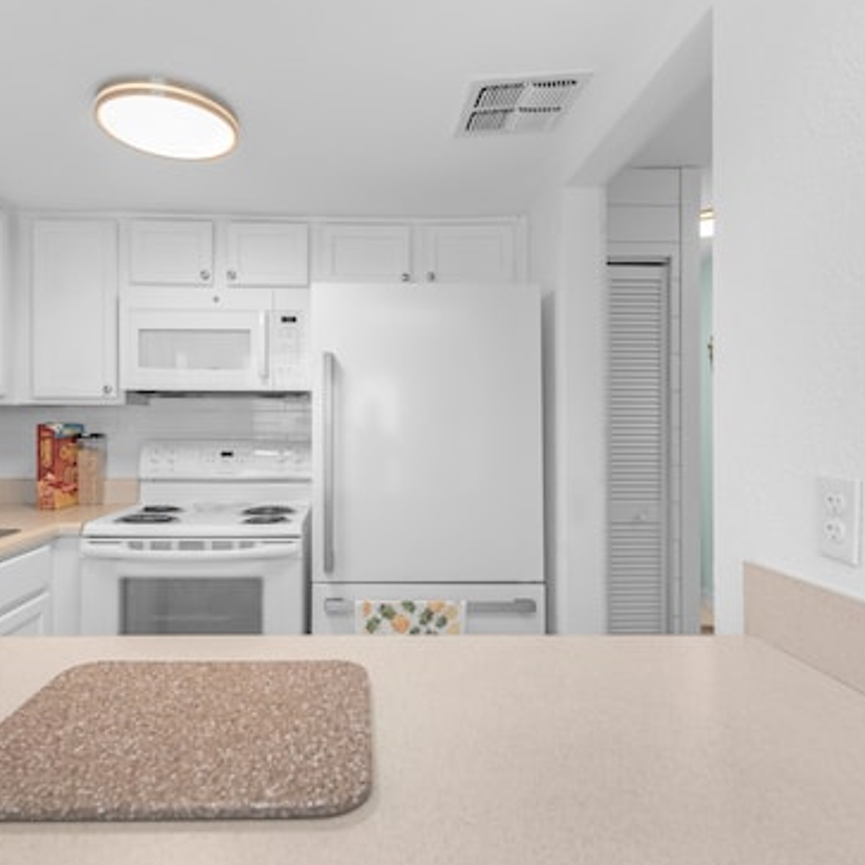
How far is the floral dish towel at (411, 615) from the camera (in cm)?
208.2
